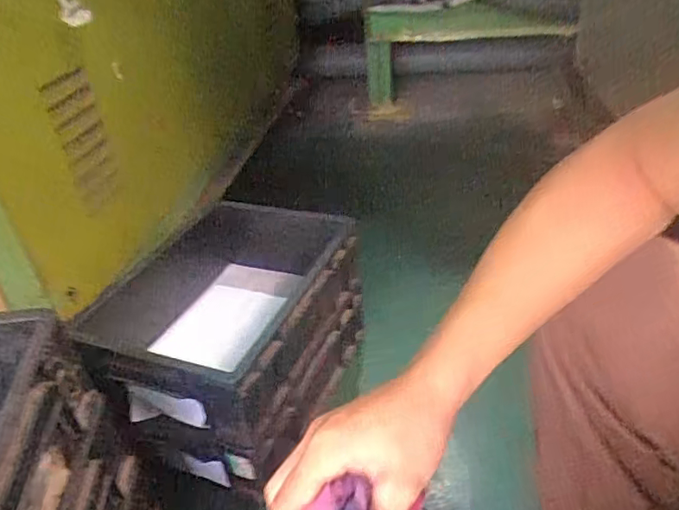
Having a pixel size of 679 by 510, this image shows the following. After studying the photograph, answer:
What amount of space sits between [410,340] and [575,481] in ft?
1.57

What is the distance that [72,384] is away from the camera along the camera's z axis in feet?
1.61

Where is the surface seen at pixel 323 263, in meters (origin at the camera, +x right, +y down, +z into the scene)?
(-0.023, 0.012, 0.778)

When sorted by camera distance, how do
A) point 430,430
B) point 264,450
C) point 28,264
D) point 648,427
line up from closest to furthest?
1. point 430,430
2. point 648,427
3. point 28,264
4. point 264,450

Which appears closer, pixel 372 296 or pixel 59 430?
pixel 59 430

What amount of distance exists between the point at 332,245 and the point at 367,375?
267 mm

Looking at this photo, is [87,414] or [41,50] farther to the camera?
[41,50]

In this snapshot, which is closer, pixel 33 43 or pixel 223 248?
pixel 33 43

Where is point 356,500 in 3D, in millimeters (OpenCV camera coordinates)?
(9, 131, 294)

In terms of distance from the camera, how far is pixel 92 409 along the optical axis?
51.1 cm

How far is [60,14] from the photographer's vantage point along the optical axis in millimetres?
639

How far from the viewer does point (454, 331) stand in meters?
0.33

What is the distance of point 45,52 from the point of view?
0.63 metres

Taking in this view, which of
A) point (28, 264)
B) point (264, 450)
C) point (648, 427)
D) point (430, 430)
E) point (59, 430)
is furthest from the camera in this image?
point (264, 450)

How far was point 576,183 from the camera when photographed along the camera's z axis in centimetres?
35.3

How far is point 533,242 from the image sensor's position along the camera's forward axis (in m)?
0.34

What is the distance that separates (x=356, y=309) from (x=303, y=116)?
329 millimetres

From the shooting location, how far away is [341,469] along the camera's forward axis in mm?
299

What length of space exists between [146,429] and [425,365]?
45.1 centimetres

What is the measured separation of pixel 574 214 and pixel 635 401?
146mm

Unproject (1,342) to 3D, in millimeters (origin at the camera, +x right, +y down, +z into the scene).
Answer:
(-285, 74, 465)

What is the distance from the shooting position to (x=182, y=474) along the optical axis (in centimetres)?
67.0

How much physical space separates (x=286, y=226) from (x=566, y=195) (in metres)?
0.56
